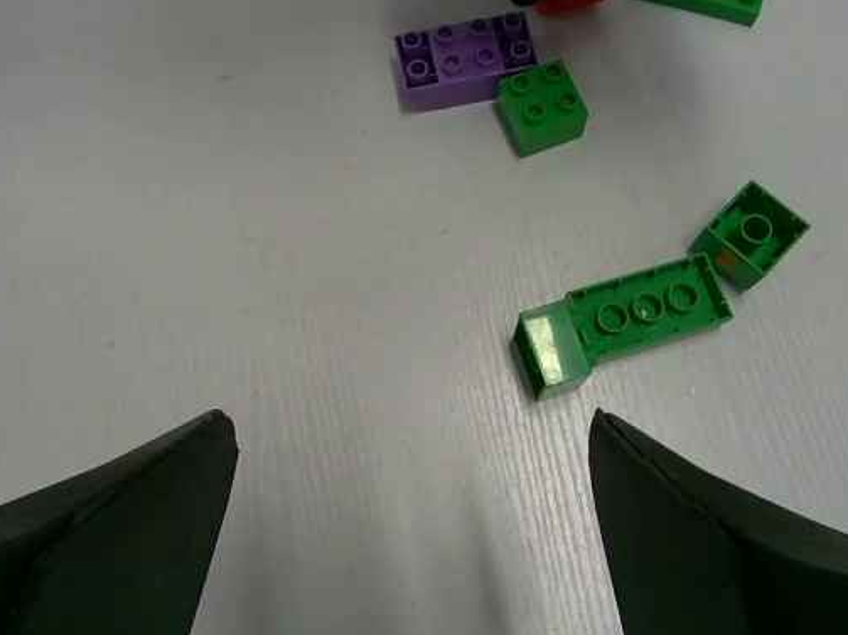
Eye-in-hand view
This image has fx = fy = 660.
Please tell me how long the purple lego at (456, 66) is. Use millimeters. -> About 62 millimeters
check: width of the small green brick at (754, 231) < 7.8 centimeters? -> Yes
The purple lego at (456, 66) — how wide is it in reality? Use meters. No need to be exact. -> About 0.04 meters
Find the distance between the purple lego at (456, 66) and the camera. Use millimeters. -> About 300 millimeters
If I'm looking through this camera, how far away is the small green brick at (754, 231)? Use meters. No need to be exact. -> About 0.28 meters
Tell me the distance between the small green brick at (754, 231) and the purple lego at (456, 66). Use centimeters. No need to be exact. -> About 15 centimeters
